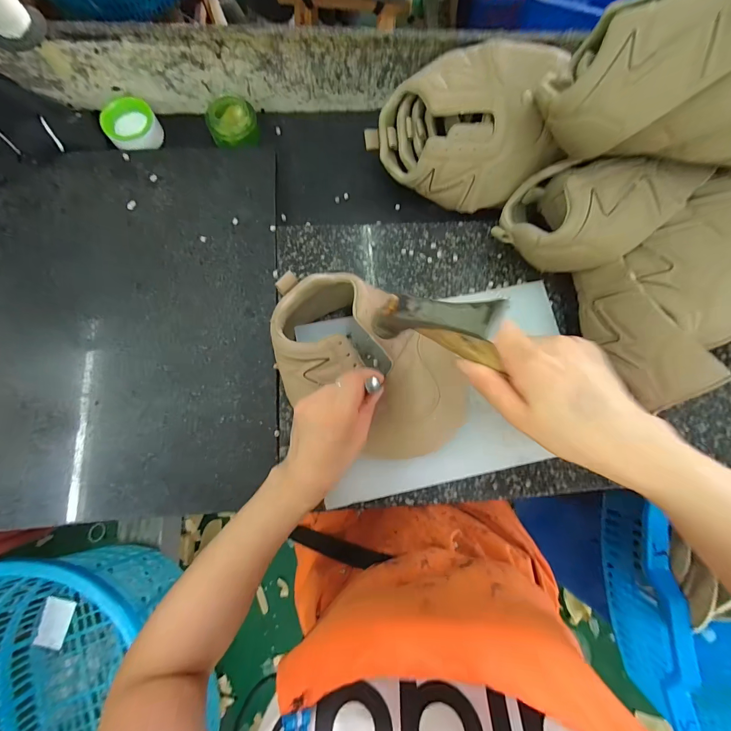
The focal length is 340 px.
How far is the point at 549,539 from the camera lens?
39.96 inches

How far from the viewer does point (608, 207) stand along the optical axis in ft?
1.062

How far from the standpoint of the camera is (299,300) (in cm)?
33.3

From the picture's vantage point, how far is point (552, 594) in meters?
0.413

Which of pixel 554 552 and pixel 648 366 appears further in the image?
pixel 554 552

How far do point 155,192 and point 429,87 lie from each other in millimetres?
358

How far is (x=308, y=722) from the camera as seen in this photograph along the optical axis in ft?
0.579

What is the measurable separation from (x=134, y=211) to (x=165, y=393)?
0.781 ft

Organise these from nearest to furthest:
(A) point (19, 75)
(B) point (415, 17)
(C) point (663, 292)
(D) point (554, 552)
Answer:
(C) point (663, 292), (A) point (19, 75), (D) point (554, 552), (B) point (415, 17)

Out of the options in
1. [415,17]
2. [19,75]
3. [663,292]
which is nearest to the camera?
[663,292]

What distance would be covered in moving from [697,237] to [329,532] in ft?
1.700

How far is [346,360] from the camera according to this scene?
35.2 cm

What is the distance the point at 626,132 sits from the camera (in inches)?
11.25

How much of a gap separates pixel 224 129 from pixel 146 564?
2.694ft

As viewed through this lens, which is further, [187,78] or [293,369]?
[187,78]

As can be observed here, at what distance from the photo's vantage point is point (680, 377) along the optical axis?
0.998 ft

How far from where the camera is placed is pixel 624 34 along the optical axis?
0.882ft

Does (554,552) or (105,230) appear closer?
(105,230)

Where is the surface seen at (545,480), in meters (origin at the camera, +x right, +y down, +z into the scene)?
(0.204, 0.130, 0.381)

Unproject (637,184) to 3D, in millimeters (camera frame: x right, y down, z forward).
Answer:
(261, -174, 322)

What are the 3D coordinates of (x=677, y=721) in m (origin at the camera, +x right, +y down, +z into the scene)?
(0.396, 0.452, 0.426)

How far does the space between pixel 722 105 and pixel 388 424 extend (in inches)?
14.71

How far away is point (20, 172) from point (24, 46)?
0.134 metres
